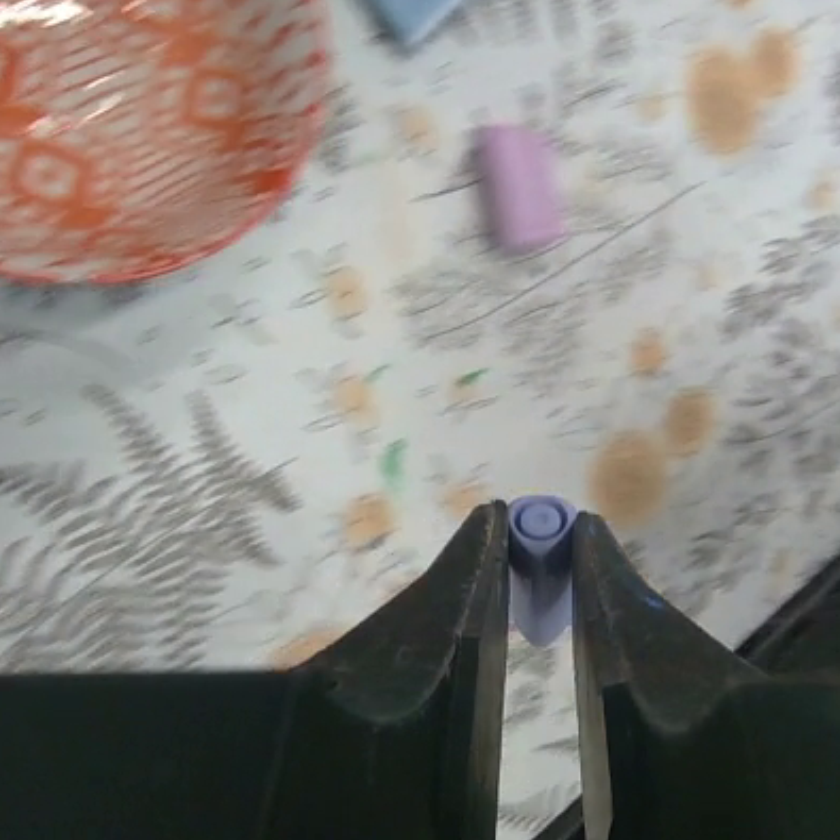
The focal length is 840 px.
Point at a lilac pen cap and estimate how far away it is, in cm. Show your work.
Location: (524, 200)
Edges: (509, 126), (532, 249)
Apparent span = sqrt((532 - 509)^2 + (249 - 126)^2) = 125 px
Actual span: about 4.2 cm
Distance from the camera = focal length * actual span / apparent span = 840 * 4.2 / 125 = 28.2 cm
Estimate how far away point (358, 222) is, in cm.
27.4
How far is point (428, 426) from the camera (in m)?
0.295
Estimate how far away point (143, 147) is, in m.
0.223
